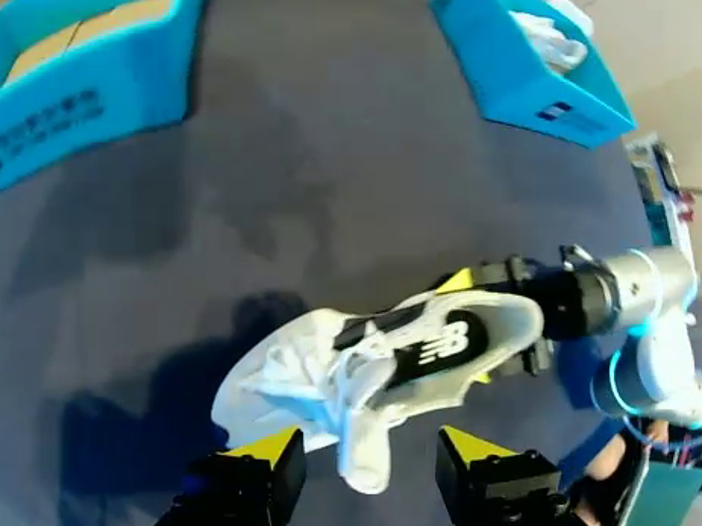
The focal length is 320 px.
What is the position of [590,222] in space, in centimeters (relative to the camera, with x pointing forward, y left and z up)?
(48.7, -45.3, 9.6)

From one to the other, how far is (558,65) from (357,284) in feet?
2.125

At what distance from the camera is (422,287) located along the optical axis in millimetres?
341

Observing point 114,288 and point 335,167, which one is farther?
point 335,167

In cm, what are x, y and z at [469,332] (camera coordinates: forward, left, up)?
(30.0, -11.8, -6.8)

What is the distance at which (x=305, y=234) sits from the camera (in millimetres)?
312

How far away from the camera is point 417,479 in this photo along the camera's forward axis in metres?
0.297

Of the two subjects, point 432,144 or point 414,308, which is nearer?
point 414,308

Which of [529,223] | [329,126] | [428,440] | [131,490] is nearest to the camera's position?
[131,490]

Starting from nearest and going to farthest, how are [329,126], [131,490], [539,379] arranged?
[131,490] → [329,126] → [539,379]

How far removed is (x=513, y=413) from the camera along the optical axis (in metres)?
0.353

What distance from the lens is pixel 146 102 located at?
23.9 cm

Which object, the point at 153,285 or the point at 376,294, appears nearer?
the point at 153,285

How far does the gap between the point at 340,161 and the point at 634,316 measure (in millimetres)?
383

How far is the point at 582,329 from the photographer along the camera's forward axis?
23.2 cm

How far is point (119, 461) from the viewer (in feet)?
0.684

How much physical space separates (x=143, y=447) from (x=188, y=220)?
0.224 m

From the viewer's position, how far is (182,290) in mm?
267

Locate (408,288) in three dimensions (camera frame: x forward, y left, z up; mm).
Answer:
(335, -61, -27)

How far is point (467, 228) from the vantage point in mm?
376

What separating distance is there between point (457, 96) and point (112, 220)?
0.472 meters

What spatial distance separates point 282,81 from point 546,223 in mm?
426

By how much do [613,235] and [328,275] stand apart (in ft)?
2.040
